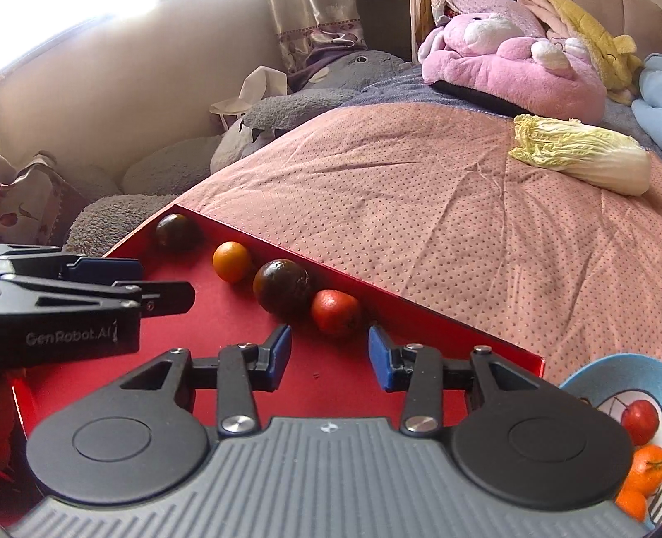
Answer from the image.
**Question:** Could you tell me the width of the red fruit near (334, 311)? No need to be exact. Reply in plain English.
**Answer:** The width of the red fruit near (334, 311) is 3 cm.

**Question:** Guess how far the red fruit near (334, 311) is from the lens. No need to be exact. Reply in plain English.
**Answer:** In camera coordinates, the red fruit near (334, 311) has a depth of 18 cm.

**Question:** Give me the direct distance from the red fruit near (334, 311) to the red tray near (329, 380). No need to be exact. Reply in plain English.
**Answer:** Taking depth into account, the red fruit near (334, 311) and the red tray near (329, 380) are 4 cm apart.

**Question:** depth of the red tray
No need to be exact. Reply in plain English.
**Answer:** The red tray appears at a camera distance of 18 cm.

